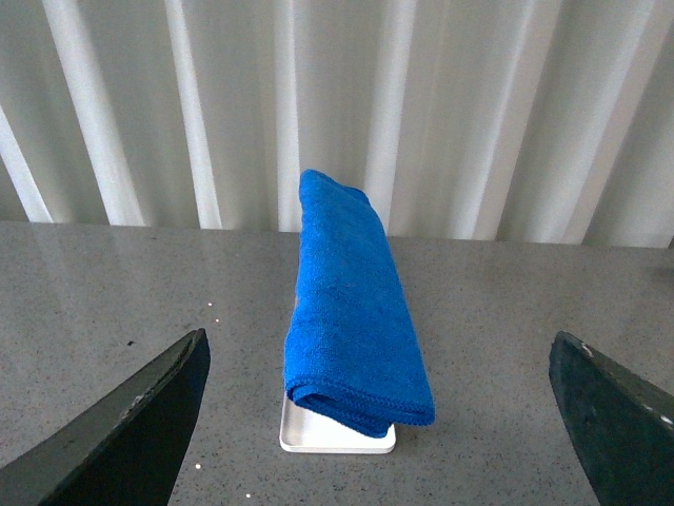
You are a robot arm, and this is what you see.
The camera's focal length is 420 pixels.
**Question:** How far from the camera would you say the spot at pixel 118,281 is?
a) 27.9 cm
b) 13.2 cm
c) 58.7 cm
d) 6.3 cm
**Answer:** c)

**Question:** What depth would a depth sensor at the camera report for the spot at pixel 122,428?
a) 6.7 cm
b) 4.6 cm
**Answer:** a)

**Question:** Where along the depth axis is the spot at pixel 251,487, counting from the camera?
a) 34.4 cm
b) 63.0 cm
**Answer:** a)

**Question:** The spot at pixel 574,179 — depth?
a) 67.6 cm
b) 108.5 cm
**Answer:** a)

